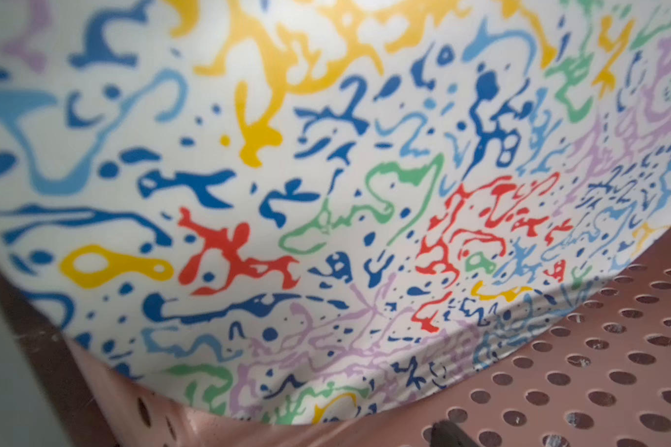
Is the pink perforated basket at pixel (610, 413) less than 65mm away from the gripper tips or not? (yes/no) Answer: No
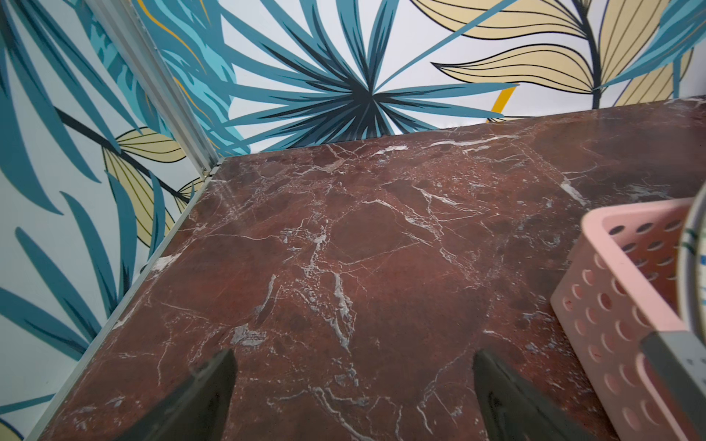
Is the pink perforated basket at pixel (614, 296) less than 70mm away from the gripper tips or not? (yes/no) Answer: No
